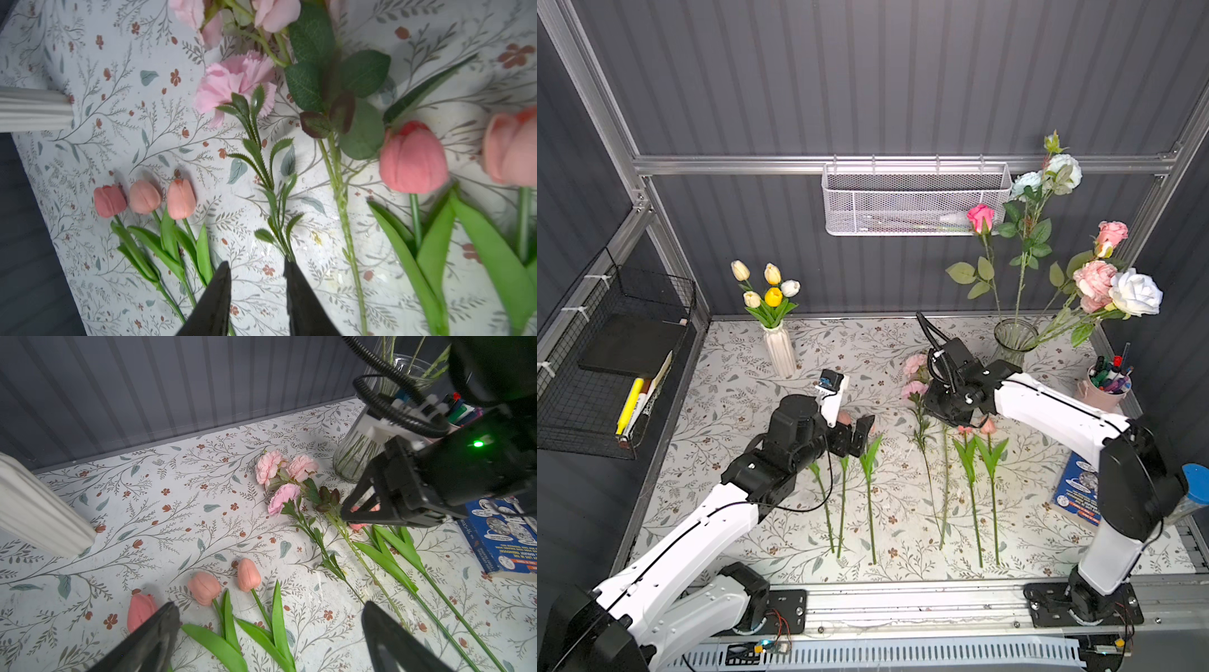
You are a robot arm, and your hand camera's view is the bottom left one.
The pale rose spray at [302, 467] is located 31.3 cm from the end effector's fingertips.
